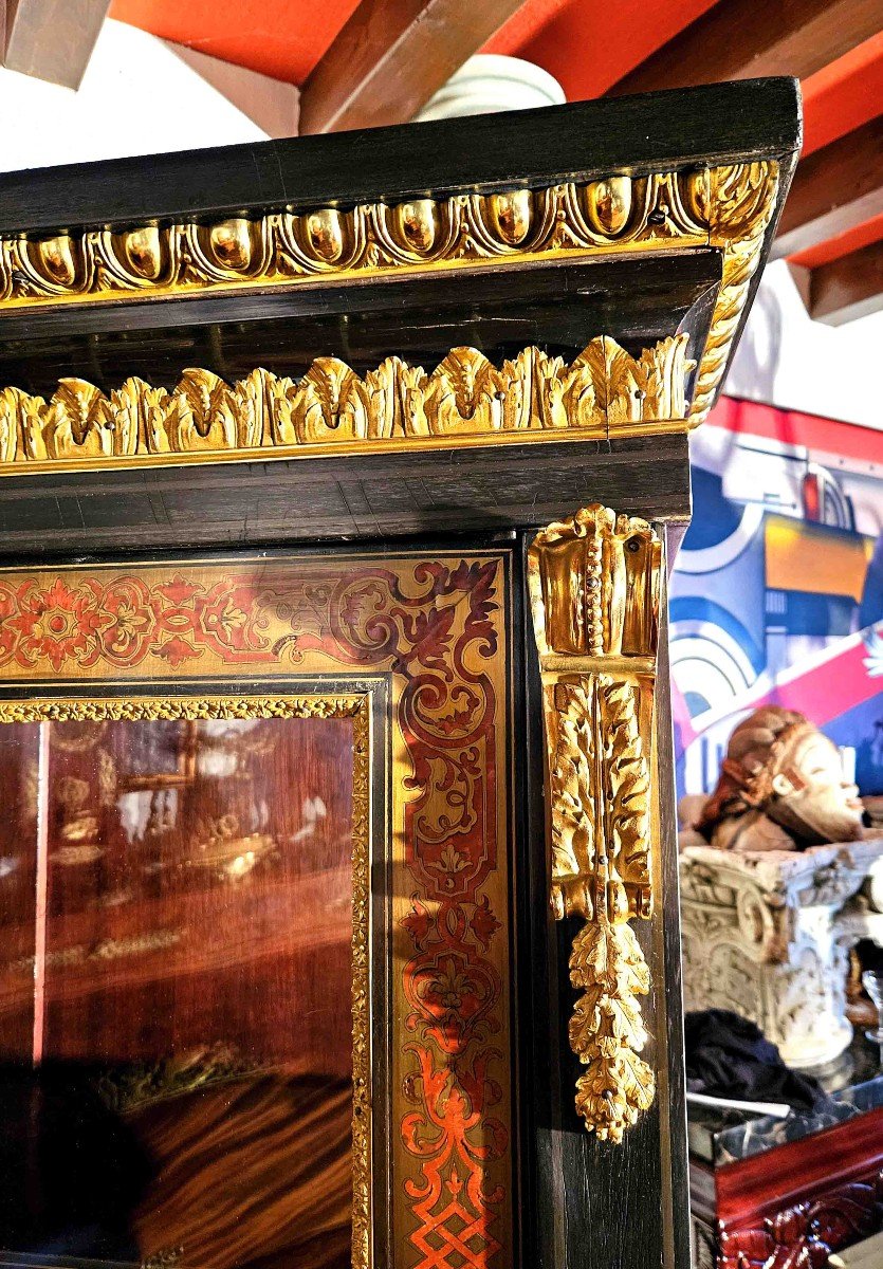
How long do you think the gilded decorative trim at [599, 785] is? 324 mm
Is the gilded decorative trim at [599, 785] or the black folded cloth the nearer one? the gilded decorative trim
